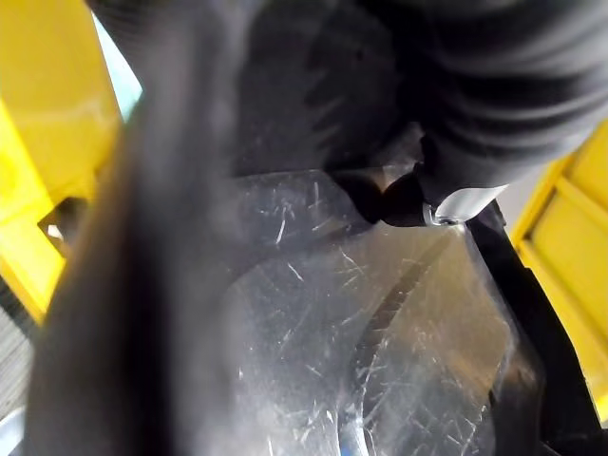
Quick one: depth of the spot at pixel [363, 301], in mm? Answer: Maybe 96mm.
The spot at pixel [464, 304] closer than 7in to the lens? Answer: yes
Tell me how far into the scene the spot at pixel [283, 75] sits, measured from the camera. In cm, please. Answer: Its depth is about 6.2cm.
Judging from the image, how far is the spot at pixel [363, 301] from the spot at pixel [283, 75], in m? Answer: Around 0.070m, point to point.
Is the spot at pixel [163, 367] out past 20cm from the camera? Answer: no
